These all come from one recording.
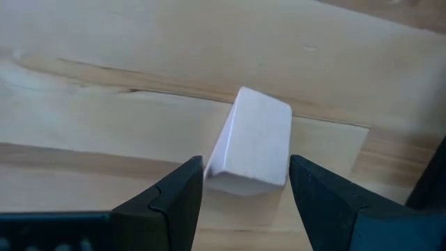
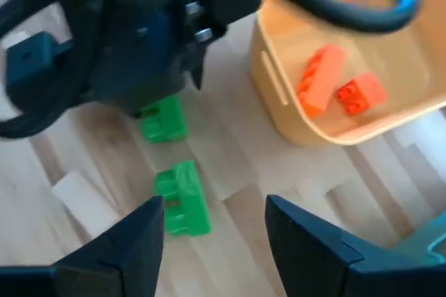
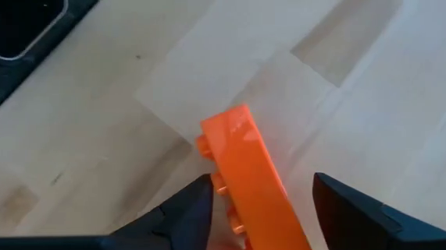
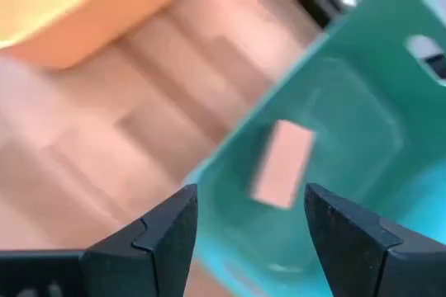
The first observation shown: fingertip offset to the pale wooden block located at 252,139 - right 0.1 cm, up 1.5 cm, back 0.5 cm
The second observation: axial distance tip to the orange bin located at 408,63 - 22.4 cm
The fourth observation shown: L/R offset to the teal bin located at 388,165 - right 13.4 cm
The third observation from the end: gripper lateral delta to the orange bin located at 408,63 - right 22.2 cm
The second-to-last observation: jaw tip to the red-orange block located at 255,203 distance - 2.2 cm
